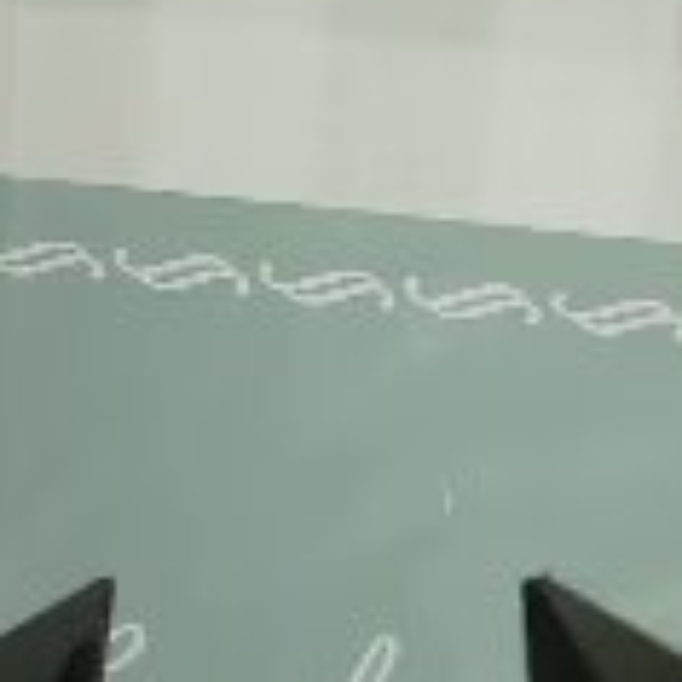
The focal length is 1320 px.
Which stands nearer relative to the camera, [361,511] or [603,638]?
[603,638]

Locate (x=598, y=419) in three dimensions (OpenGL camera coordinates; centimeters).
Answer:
(6.5, -2.0, -33.7)

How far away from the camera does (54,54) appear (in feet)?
1.06

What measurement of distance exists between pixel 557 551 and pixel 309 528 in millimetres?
64

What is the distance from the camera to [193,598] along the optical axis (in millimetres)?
345

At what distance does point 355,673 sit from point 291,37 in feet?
0.54

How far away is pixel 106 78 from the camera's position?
323 millimetres

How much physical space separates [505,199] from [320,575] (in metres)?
0.11

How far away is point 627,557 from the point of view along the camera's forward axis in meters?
0.34

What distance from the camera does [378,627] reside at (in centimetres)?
34.5

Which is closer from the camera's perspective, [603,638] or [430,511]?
[603,638]

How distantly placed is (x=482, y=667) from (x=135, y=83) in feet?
0.57

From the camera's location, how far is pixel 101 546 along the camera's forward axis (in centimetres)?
34.4

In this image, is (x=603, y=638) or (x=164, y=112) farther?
(x=164, y=112)

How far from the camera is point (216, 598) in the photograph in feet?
1.13

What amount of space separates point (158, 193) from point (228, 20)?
46 mm

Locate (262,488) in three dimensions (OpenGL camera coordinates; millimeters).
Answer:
(-20, -38, -341)

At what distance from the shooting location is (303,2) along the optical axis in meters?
0.32

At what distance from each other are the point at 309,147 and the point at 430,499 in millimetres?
95

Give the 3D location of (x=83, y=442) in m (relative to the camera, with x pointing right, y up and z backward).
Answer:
(-0.066, -0.026, -0.340)

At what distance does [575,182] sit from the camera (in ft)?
1.07
